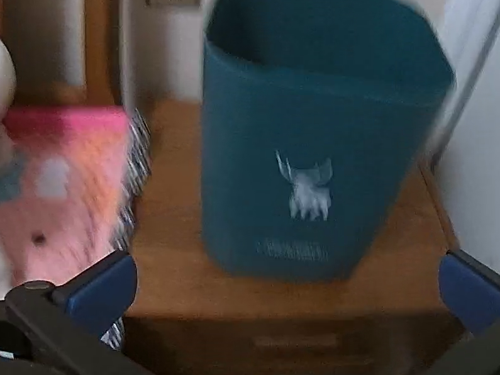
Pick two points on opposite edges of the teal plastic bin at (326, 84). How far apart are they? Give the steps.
Physical size ≈ 18.5 cm
Edge pixels: (202, 118), (422, 144)
Size in pixels = √((422 - 202)² + (144 - 118)²) = 222 px
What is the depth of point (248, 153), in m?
0.373
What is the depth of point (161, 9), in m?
0.644
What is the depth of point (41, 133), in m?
0.594
